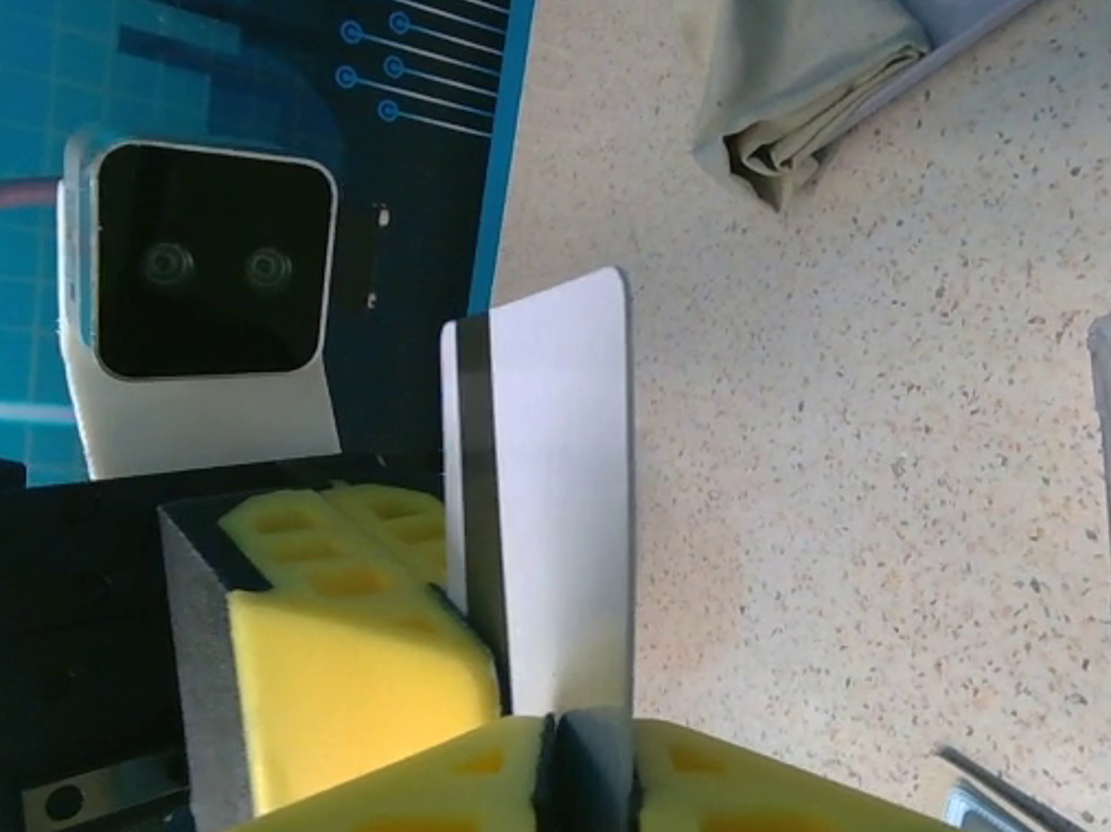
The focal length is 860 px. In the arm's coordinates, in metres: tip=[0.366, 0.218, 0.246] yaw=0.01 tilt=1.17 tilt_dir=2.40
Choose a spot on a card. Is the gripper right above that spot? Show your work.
Card: pixel (559, 498)
Where the gripper would land: right of the picture
Gap right in the picture ~ 0.012 m, after correcting for the viewing angle (in raw pixels, the point is left of the landing spot)
Gap up in the picture ~ 0.027 m
Picture right, in the arm's axes = (cos(yaw), sin(yaw)) = (cos(0.01), sin(0.01)) = (1.000, 0.010)
Picture up, in the arm's axes = (-sin(yaw), cos(yaw)) = (-0.010, 1.000)
Move = gap right * picture right + gap up * picture up = 0.012 * (1.000, 0.010) + 0.027 * (-0.010, 1.000) = (0.012, 0.027) m
Target = tip + move = (0.366, 0.218) + (0.012, 0.027) = (0.378, 0.245) m
Length of the move = sqrt(0.012**2 + 0.027**2) = 0.030 m
Lined up (within 0.02 m)? 0.030 >= 0.02, so no
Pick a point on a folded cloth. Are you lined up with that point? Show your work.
Folded cloth: pixel (833, 38)
Where the gripper would land: right of the picture
Gap right in the picture ~ -0.139 m
Gap up in the picture ~ 0.264 m
Picture right, in the arm's axes = (cos(yaw), sin(yaw)) = (cos(0.01), sin(0.01)) = (1.000, 0.010)
Picture up, in the arm's axes = (-sin(yaw), cos(yaw)) = (-0.010, 1.000)
Move = gap right * picture right + gap up * picture up = -0.139 * (1.000, 0.010) + 0.264 * (-0.010, 1.000) = (-0.142, 0.263) m
Target = tip + move = (0.366, 0.218) + (-0.142, 0.263) = (0.224, 0.481) m
Length of the move = sqrt((-0.142)**2 + 0.263**2) = 0.299 m
Lined up (within 0.02 m)? 0.299 >= 0.02, so no
